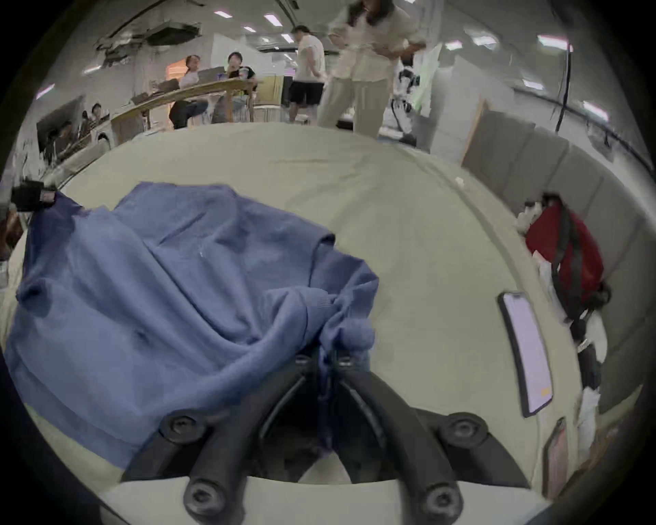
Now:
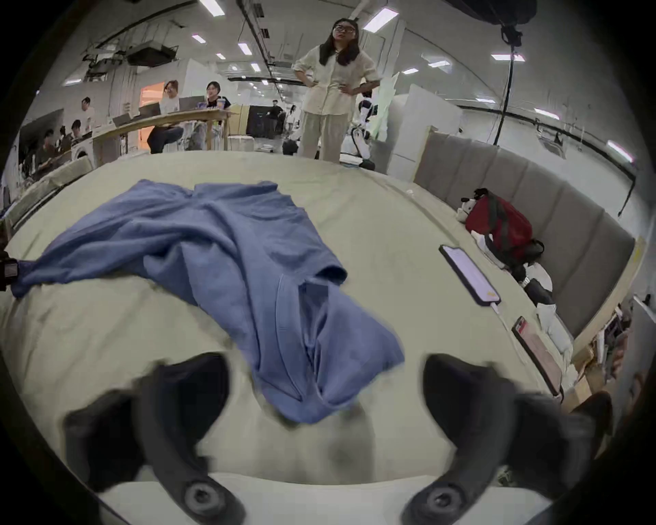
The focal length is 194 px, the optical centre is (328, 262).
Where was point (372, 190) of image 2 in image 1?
[408, 176]
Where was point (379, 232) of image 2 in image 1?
[404, 269]
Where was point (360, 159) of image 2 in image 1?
[400, 133]
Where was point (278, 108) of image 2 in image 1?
[315, 77]
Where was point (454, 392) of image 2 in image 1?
on the gripper
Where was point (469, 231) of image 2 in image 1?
[532, 251]
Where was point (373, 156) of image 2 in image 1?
[414, 130]
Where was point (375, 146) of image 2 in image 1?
[417, 120]
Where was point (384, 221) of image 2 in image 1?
[418, 238]
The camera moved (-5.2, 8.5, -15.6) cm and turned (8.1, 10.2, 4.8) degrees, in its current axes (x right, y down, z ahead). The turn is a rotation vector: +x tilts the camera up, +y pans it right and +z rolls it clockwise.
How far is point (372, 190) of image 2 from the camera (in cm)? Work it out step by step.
Same point in image 1: (408, 176)
Lens distortion: too large to triangulate
Depth ≈ 59.1 cm
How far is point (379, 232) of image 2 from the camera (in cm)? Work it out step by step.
Same point in image 1: (404, 269)
Lens distortion: small
Corrected for the turn = (404, 269) rotated by (-8.1, -10.2, -4.8) degrees = (368, 291)
Disparity in y = 291 − 232 = 59 px
Pixels from centre = 291 − 262 = 29 px
Depth = (focal length × move down − pixels from centre × move ahead) ÷ disparity = (194 × 8.5 − 29 × (-15.6)) ÷ 59 = (1649 − (-452.4)) ÷ 59 = 2101.4 ÷ 59 = 35.6 cm
